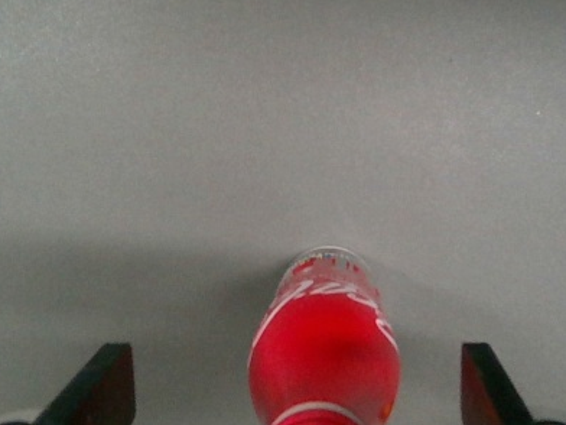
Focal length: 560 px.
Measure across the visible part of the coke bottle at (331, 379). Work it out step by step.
Real size ≈ 4.7 cm
Endpoints: (249, 379), (399, 379)
Size in pixels = 399 - 249 = 150 px
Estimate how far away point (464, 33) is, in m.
0.296
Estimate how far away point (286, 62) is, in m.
0.296
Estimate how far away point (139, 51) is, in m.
0.296
